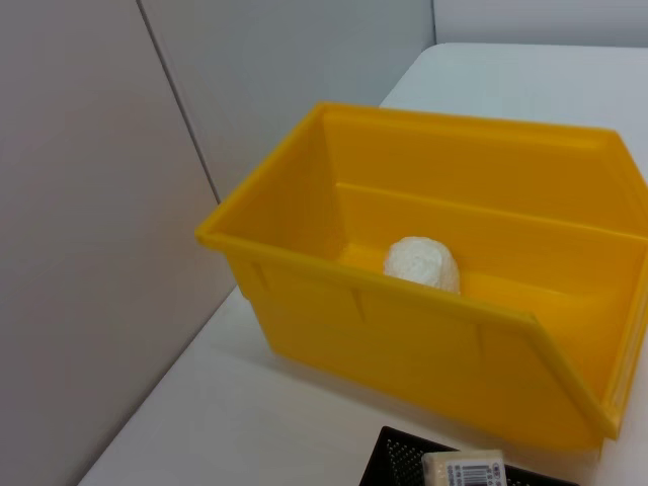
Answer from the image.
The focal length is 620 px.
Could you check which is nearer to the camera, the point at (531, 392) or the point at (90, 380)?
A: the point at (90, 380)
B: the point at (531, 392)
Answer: B: the point at (531, 392)
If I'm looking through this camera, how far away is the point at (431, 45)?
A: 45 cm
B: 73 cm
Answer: B: 73 cm
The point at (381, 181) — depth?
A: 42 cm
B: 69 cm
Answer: A: 42 cm
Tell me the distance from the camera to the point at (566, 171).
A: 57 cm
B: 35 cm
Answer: B: 35 cm
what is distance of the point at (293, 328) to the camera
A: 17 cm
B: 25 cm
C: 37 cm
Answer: C: 37 cm
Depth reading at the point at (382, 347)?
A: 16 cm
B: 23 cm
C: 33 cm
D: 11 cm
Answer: C: 33 cm
